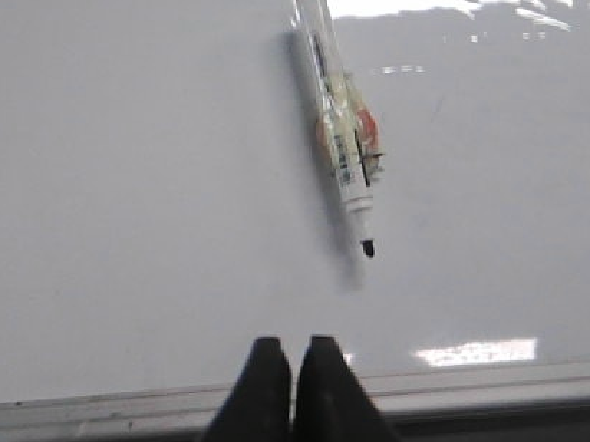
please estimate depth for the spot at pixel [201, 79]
The camera is 13.9 in from the spot at pixel [201, 79].
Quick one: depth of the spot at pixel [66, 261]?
12.8 in, roughly.
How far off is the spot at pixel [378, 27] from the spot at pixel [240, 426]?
~12.2 in
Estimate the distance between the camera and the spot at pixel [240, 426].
I'd estimate 3.4 in.
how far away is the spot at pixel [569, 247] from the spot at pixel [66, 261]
Straight line: 9.3 in.
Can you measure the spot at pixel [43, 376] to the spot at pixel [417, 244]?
7.0 in
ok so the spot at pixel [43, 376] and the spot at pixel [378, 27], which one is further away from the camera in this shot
The spot at pixel [378, 27] is further away.
